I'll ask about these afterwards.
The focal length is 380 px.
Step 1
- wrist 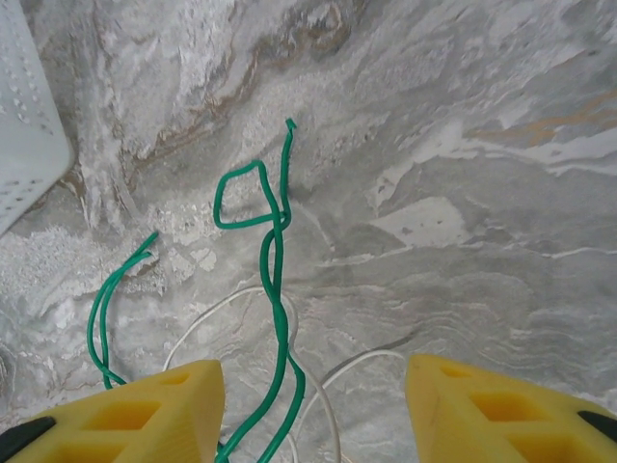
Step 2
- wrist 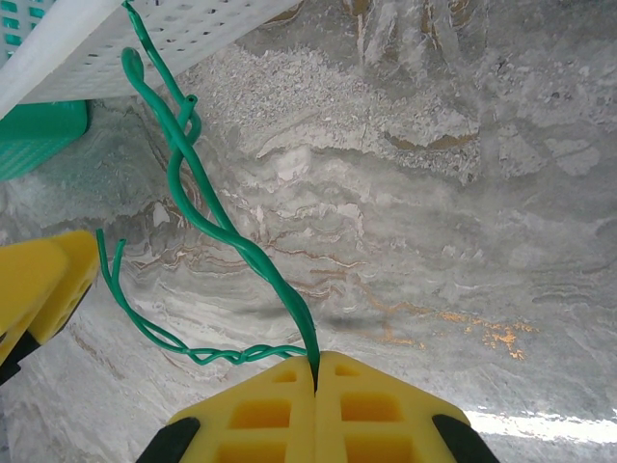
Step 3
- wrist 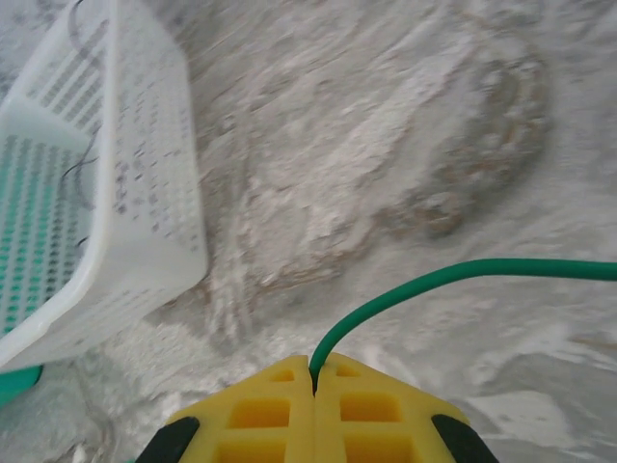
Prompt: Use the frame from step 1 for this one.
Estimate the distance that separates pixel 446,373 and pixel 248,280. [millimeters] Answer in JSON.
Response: {"value_mm": 118}

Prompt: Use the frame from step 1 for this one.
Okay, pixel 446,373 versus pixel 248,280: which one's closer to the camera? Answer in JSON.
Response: {"value": "pixel 446,373"}

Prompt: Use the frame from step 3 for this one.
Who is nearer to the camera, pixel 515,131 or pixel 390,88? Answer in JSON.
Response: {"value": "pixel 515,131"}

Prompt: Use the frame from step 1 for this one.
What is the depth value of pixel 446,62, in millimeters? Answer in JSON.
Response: {"value_mm": 144}

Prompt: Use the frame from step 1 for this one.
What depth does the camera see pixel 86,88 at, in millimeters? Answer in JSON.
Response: {"value_mm": 240}

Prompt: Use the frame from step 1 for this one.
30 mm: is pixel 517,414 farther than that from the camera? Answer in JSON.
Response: {"value": true}

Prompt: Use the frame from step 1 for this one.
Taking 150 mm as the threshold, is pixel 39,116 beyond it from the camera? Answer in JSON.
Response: {"value": true}

